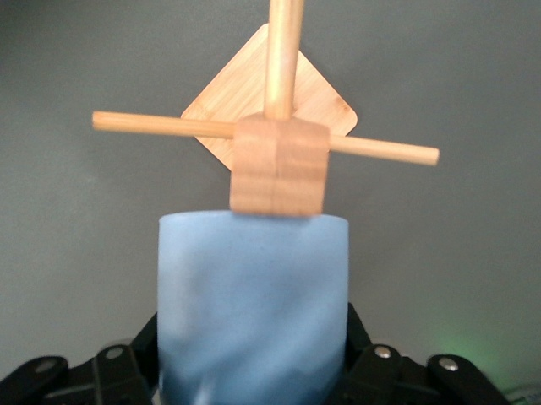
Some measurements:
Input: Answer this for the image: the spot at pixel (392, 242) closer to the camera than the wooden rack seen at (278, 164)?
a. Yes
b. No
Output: b
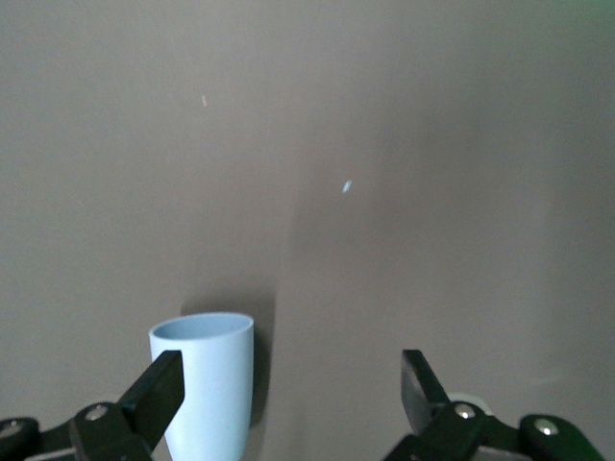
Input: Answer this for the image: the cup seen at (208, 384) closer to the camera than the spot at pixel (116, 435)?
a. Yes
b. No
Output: b
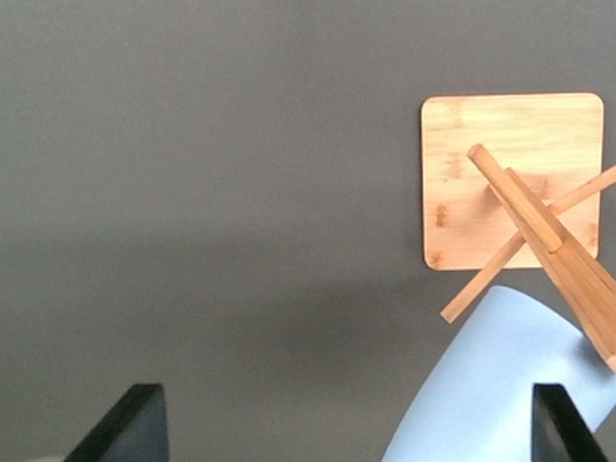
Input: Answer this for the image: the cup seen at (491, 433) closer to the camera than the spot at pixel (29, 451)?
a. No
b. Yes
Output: b
